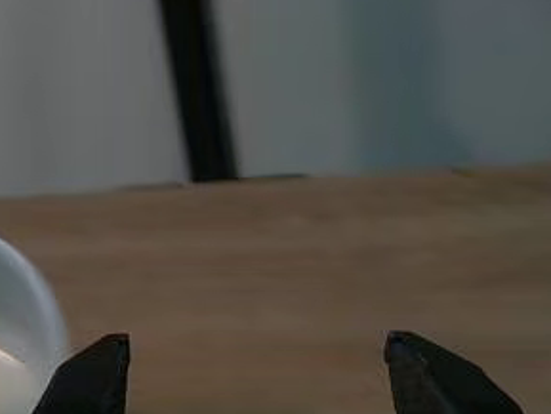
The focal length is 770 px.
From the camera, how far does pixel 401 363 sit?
0.102 m

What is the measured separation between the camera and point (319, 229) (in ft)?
1.538

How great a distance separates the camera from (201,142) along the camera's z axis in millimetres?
873

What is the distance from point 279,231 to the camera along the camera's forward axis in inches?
18.72

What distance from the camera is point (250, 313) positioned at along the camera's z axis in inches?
15.13

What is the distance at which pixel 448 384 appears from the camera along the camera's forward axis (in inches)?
3.55
